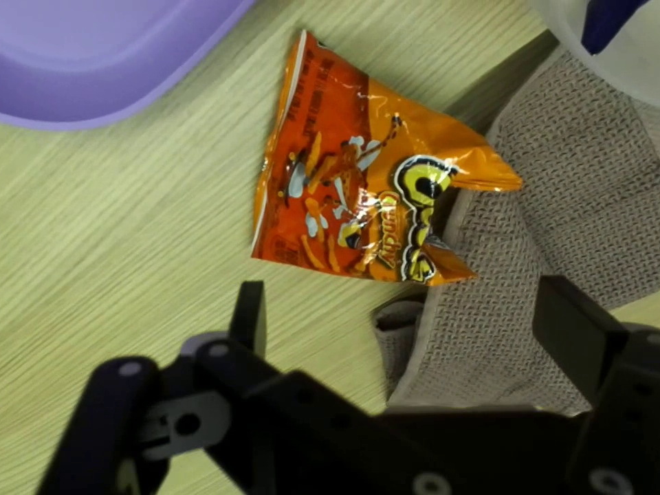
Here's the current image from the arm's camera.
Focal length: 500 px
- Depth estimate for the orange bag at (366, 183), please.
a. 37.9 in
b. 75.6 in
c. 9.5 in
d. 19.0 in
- c
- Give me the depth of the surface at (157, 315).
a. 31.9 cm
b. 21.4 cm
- a
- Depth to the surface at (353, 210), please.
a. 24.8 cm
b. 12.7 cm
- a
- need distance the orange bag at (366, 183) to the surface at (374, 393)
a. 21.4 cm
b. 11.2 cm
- a
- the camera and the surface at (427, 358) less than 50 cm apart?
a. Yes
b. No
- a
